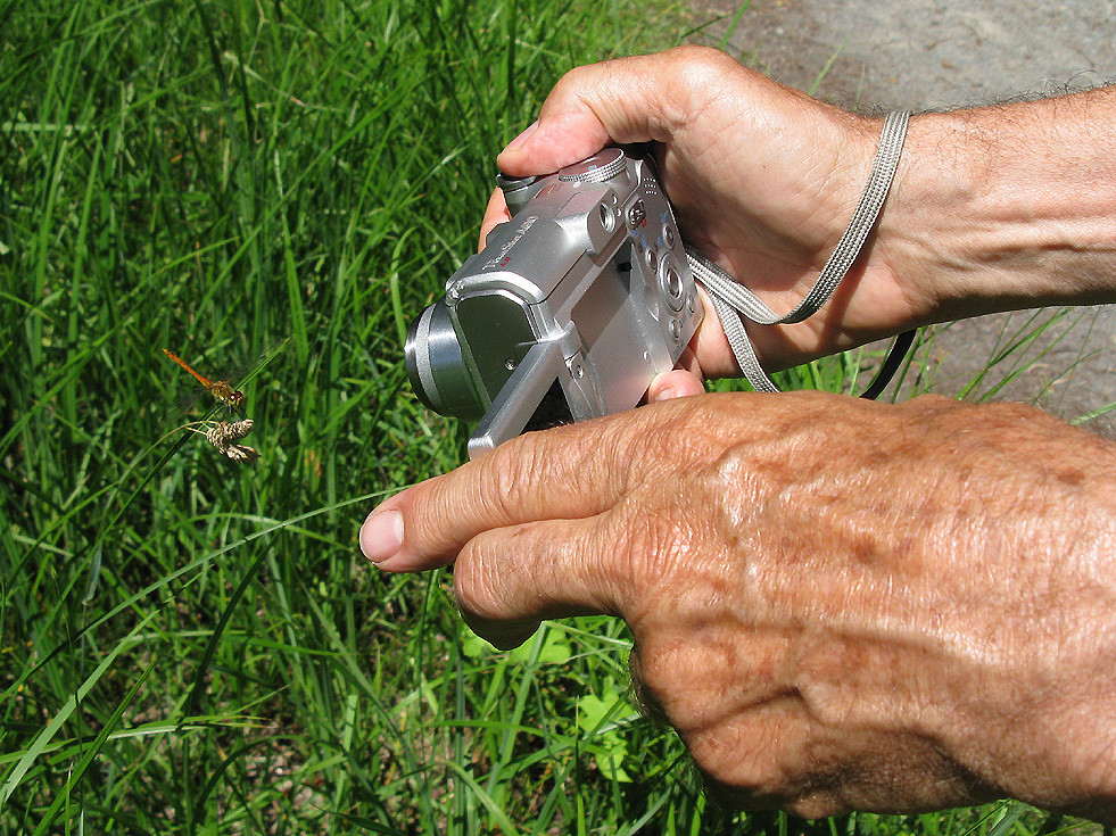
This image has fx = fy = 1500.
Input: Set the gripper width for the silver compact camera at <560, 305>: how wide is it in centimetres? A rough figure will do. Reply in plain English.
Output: The silver compact camera at <560, 305> is roughly 10 centimetres across.
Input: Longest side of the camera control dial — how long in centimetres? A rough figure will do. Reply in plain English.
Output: The real-world length of the camera control dial comes to approximately 2 centimetres.
